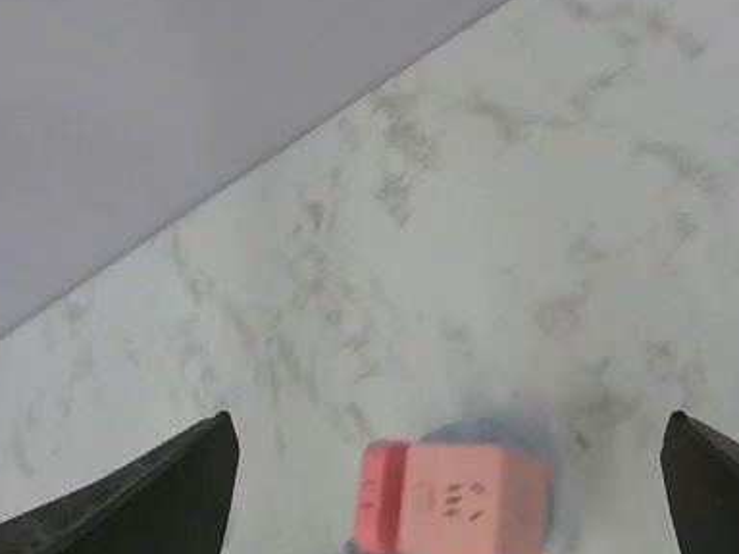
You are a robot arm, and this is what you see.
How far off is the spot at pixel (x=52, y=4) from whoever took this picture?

The camera is 54.8 cm from the spot at pixel (x=52, y=4).

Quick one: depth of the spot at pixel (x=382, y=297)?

About 57.4 cm from the camera.

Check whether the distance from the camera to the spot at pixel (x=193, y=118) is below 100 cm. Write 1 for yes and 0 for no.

1

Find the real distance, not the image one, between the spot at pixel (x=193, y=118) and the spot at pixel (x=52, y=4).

Around 14.0 cm, point to point.

